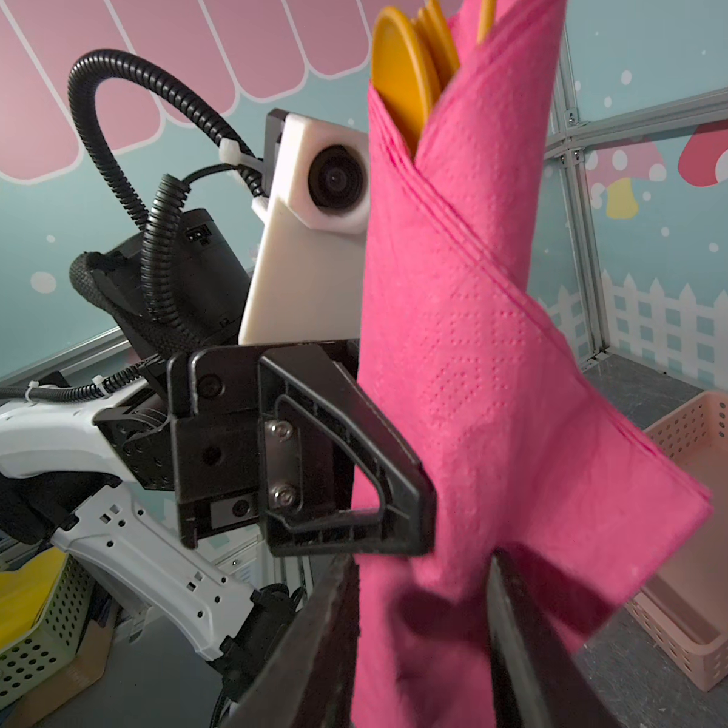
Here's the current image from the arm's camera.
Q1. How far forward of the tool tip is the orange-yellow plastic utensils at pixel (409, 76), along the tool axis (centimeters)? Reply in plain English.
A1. 4 cm from the fingertips.

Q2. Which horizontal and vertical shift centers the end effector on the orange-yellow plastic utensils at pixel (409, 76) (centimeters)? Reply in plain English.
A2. I'd say 0 cm left and 10 cm up.

